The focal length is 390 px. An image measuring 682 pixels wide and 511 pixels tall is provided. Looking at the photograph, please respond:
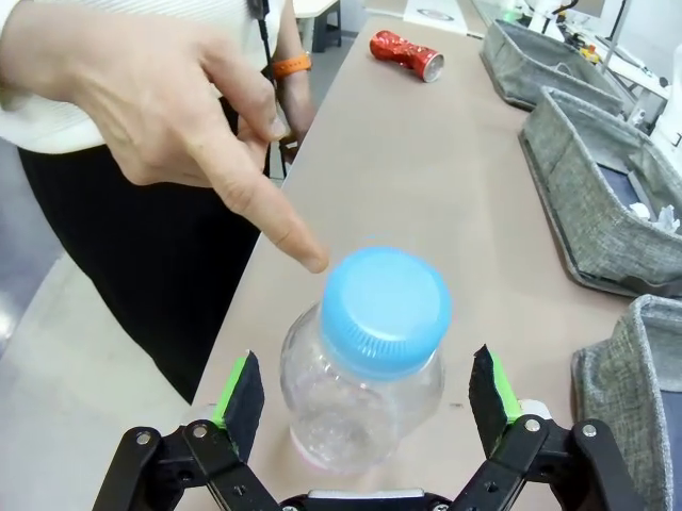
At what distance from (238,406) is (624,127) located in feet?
2.020

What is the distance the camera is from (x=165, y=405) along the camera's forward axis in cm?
103.5

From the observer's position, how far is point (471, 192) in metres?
0.391

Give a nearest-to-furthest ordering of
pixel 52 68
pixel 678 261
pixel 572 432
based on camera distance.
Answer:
pixel 572 432 → pixel 52 68 → pixel 678 261

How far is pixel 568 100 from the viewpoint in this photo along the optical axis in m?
0.446

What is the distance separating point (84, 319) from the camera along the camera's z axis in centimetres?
117.9

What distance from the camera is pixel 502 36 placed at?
0.578 meters

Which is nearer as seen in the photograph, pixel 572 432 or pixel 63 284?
pixel 572 432

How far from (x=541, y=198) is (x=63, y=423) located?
1390 mm

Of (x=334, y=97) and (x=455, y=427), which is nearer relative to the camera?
(x=455, y=427)

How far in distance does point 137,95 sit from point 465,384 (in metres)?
0.262

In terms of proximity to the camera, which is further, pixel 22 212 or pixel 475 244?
pixel 22 212

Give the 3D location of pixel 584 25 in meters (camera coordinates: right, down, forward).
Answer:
(1.696, -1.685, 1.999)

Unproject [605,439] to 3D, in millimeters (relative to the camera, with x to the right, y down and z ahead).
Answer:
(70, 48, 79)

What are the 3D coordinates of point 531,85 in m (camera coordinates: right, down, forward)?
(0.293, -0.279, 0.521)

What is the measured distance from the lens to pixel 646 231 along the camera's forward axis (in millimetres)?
261

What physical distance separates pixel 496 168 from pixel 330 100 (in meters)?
0.229

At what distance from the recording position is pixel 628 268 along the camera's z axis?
290 millimetres

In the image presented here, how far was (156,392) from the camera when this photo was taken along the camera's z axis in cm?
106.0

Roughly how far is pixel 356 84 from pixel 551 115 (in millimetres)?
275

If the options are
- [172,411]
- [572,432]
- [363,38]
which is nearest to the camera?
[572,432]

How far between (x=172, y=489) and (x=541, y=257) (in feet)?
1.166

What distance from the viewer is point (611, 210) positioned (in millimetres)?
275
